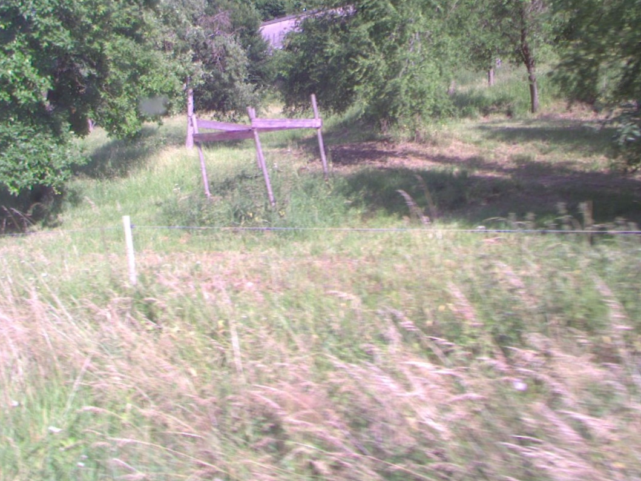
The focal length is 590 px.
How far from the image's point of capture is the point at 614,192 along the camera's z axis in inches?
419

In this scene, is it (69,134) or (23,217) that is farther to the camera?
(23,217)

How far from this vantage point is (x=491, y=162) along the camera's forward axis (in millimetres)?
14504

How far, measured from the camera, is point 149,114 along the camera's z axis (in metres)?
14.0

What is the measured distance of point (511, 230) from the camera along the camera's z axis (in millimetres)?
8406

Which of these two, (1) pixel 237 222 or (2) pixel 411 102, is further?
(2) pixel 411 102

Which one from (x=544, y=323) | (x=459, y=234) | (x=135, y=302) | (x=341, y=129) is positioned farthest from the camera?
(x=341, y=129)

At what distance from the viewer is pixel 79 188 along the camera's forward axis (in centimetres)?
1550

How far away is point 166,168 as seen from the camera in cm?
1637

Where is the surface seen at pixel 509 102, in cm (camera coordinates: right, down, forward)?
(807, -570, 2562)

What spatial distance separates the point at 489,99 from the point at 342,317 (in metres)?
23.1

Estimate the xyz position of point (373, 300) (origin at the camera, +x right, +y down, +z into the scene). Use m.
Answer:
(0.48, 0.52, 5.43)

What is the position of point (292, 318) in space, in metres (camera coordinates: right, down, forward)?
(-0.26, 0.70, 5.57)

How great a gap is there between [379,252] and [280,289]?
1473 millimetres

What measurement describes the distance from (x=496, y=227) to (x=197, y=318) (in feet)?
17.8

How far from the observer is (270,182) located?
981cm

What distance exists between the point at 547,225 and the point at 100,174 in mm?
12423

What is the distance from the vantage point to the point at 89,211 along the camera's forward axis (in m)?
13.6

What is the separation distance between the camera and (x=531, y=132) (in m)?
17.9

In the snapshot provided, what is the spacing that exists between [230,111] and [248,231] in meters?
21.4

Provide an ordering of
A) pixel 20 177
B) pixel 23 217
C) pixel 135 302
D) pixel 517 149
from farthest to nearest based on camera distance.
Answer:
pixel 517 149 → pixel 23 217 → pixel 20 177 → pixel 135 302

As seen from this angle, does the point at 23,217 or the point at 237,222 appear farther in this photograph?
the point at 23,217

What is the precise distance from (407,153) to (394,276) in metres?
10.3
